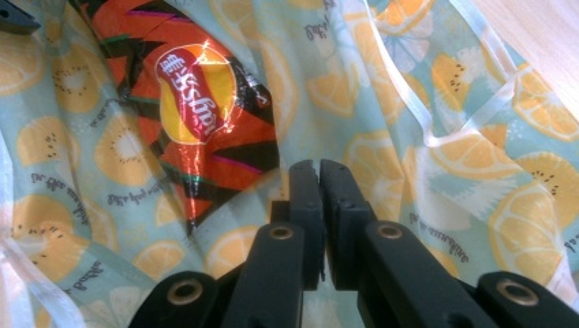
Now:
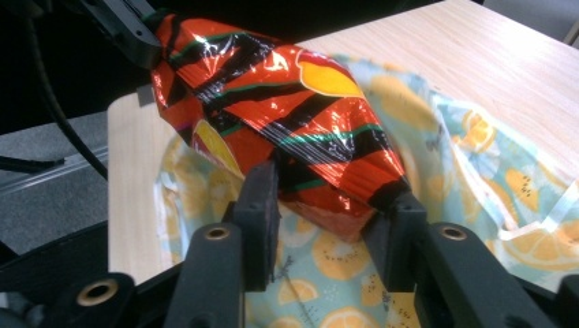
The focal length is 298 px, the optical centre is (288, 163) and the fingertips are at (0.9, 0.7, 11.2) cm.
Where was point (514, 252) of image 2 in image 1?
[441, 160]
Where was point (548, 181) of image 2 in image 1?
[485, 71]
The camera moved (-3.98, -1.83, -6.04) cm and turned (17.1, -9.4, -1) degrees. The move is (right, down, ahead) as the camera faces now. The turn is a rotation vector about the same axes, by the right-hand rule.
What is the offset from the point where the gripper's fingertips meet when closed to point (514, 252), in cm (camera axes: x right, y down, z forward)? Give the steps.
In image 1: (441, 160)
Lens distortion: small, but the parallax is too slight for a reliable depth
Estimated depth ≈ 21.1 cm
Right of the camera = (x - centre x) * depth / focal length = (514 - 288) * 21.1 / 298 = 16.0 cm
Down from the camera = (y - centre y) * depth / focal length = (252 - 163) * 21.1 / 298 = 6.3 cm
Offset = (right, down, depth) - fingertips = (16.0, 6.3, 21.1) - (0.9, 0.7, 11.2) = (15.1, 5.6, 9.9) cm
Between the fingers? no
